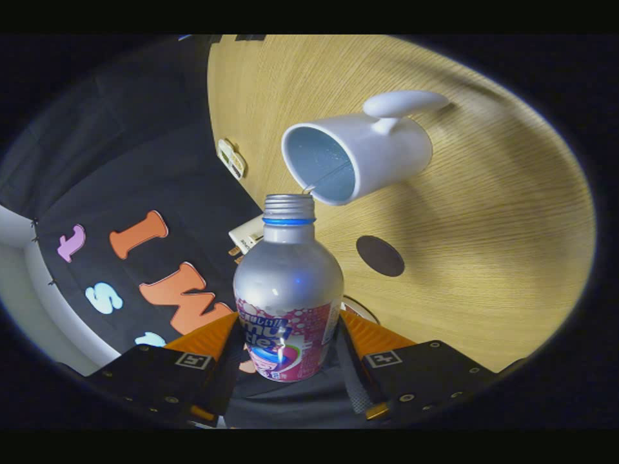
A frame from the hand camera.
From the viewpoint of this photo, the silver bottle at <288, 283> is 4in away.
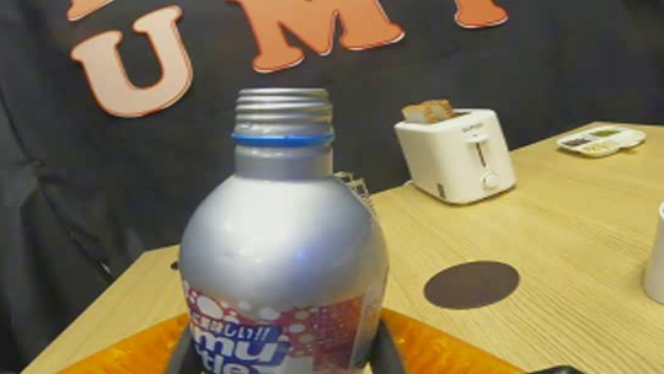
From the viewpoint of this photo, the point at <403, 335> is 5in away.
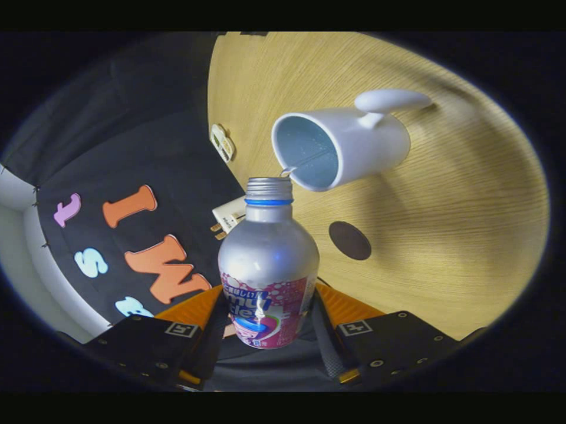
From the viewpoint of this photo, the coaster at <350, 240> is 12in away.
